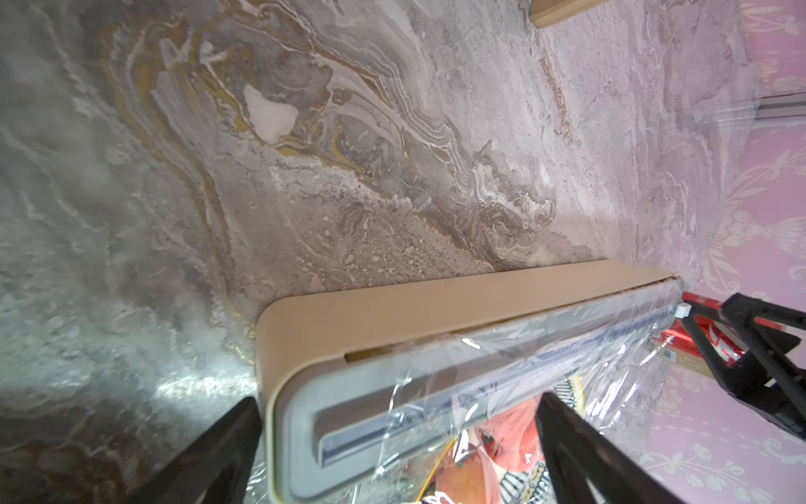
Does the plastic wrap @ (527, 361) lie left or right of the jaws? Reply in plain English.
From the hand's current position, the plastic wrap @ (527, 361) is to the right.
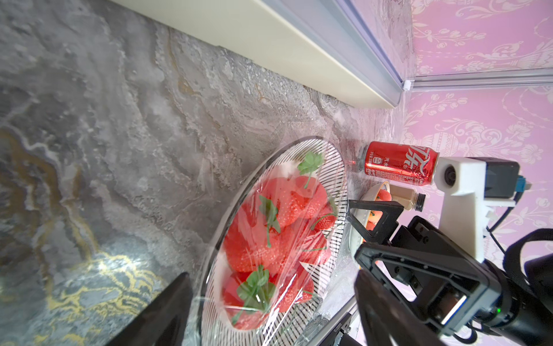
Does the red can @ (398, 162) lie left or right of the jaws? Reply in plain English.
From the hand's current position, the red can @ (398, 162) is to the right.
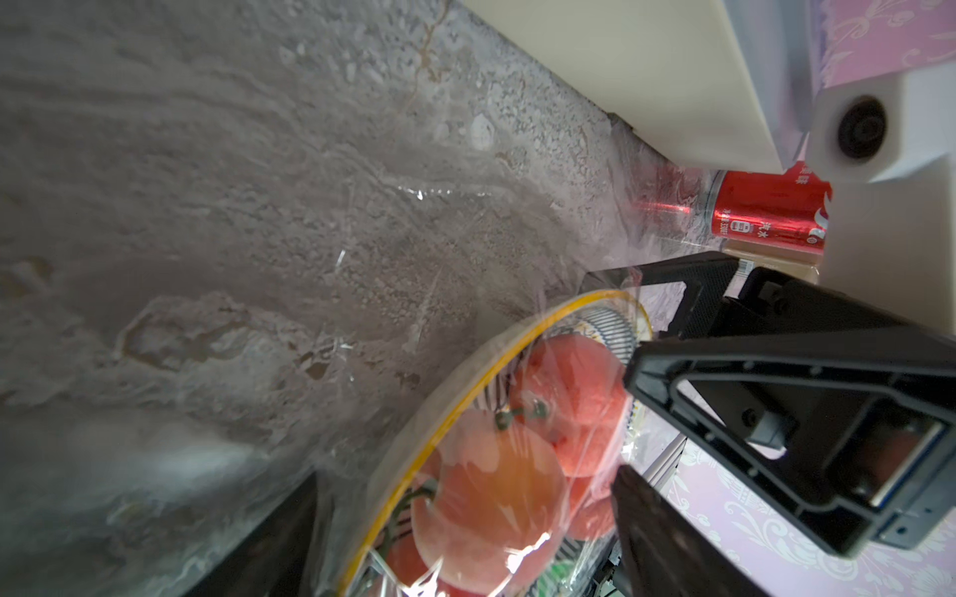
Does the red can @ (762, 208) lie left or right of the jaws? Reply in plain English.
From the hand's current position, the red can @ (762, 208) is to the right.
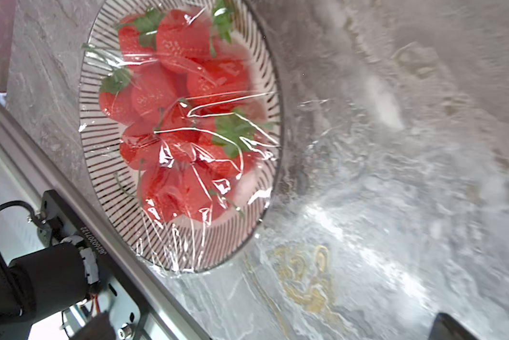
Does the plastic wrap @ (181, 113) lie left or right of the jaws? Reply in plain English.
From the hand's current position, the plastic wrap @ (181, 113) is to the left.
